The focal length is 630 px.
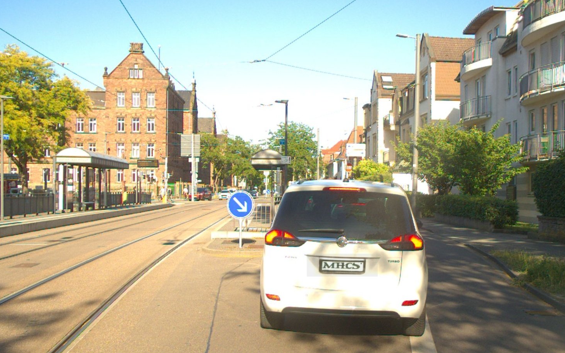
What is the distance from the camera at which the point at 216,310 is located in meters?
7.94

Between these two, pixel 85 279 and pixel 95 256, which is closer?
pixel 85 279

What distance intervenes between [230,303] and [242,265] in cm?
414

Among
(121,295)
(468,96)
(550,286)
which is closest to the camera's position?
(121,295)

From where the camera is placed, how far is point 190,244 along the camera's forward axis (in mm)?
17675

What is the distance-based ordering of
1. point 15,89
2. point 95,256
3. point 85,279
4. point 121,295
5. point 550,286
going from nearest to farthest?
point 121,295 → point 550,286 → point 85,279 → point 95,256 → point 15,89

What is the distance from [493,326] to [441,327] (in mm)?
1448

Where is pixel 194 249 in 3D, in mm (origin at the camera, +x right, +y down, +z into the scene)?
(-2194, 1747, 15837)

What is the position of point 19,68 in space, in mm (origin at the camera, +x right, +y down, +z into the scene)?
(-21777, -8476, 53239)

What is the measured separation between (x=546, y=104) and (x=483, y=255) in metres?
14.9

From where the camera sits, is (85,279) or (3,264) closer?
(85,279)

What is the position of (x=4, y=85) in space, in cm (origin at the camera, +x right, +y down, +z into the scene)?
(-2315, -717, 5367)

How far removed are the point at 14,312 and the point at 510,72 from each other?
3121cm

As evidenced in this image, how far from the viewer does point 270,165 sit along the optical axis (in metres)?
32.9

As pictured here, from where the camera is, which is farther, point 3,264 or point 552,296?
point 3,264

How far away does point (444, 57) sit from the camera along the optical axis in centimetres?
4963

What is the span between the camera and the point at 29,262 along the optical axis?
44.6ft

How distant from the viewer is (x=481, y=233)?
73.7 ft

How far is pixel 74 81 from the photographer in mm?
57228

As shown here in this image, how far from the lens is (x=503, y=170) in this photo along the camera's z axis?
27.5 meters

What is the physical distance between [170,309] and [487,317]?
13.4ft

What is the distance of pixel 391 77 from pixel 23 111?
37233 millimetres

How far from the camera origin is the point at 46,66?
5717cm
